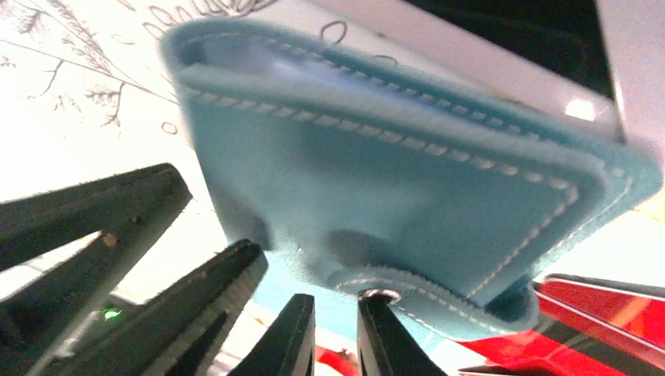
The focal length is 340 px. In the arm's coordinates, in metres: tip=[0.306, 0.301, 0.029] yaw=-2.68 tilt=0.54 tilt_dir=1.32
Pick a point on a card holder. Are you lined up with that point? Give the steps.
Card holder: pixel (409, 187)
Where the gripper would land: (346, 297)
Error right in the picture: about 0.012 m
Error up in the picture: about 0.050 m
Picture right, in the arm's axes = (cos(yaw), sin(yaw)) = (cos(-2.68), sin(-2.68)) = (-0.895, -0.445)
Picture up, in the arm's axes = (-sin(yaw), cos(yaw)) = (0.445, -0.895)
Move = error right * picture right + error up * picture up = 0.012 * (-0.895, -0.445) + 0.050 * (0.445, -0.895) = (0.012, -0.050) m
Target = tip + move = (0.306, 0.301) + (0.012, -0.050) = (0.318, 0.251) m
Distance to move = sqrt(0.012^2 + (-0.050)^2) = 0.051 m
Lined up (within 0.02 m)? 0.051 >= 0.02, so no
